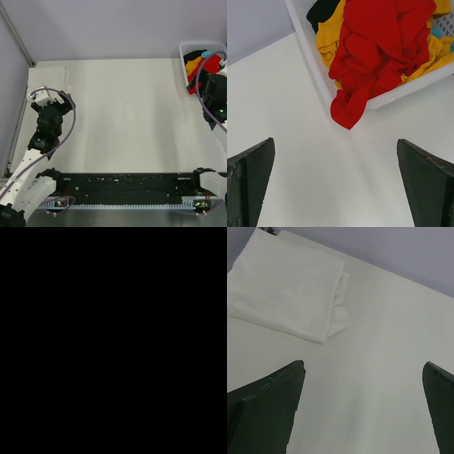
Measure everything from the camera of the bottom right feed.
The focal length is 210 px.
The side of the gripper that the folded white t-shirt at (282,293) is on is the left.
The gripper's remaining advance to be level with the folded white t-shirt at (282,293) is 0.259m.
